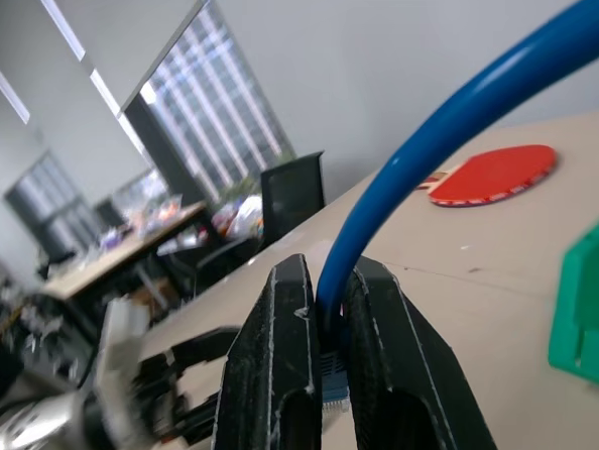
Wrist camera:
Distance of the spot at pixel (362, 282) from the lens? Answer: ~3.0 inches
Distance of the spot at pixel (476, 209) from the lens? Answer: ~19.4 inches
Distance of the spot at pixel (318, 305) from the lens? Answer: ~3.1 inches
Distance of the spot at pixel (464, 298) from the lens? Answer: ~13.9 inches
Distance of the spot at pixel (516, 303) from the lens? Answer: ~12.4 inches
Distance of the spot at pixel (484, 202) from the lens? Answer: ~19.2 inches
